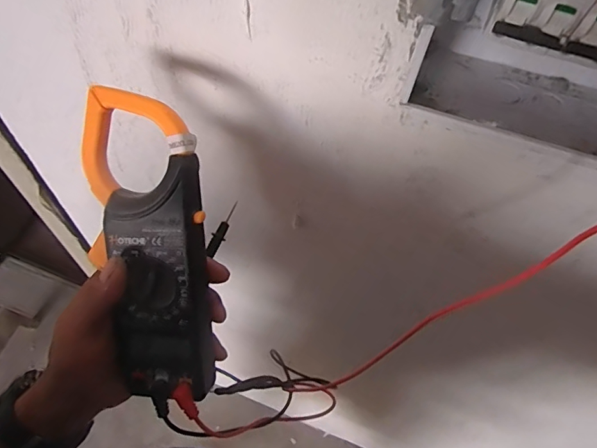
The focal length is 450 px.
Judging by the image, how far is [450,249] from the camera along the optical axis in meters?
0.42

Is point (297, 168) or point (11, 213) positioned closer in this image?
point (297, 168)

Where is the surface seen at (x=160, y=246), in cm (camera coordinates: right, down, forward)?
(-9.5, 1.5, 30.3)

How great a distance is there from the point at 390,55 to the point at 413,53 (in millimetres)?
14

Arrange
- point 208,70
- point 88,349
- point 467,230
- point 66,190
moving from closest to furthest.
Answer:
1. point 88,349
2. point 208,70
3. point 467,230
4. point 66,190

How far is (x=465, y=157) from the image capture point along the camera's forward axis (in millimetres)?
322

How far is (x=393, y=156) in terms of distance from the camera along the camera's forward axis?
0.34m

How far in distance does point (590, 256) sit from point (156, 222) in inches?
13.11

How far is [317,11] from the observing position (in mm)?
268

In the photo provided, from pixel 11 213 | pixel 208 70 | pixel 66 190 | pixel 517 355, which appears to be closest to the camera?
pixel 208 70

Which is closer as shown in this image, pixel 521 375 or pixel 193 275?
pixel 193 275

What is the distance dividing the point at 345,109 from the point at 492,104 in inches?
3.91

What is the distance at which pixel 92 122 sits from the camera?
0.30 m

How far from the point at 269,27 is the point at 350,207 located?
0.633 ft

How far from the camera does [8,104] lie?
1.558 feet

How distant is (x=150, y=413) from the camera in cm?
148.7

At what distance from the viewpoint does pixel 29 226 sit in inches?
70.44

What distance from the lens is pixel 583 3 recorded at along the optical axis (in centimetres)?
21.6

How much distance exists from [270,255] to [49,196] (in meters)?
0.34

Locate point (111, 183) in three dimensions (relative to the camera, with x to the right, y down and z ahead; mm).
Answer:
(-140, -31, 328)

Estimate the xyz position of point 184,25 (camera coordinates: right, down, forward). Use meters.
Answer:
(-0.079, -0.138, 0.308)

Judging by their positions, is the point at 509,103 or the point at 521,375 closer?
the point at 509,103

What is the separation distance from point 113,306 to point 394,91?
242 mm
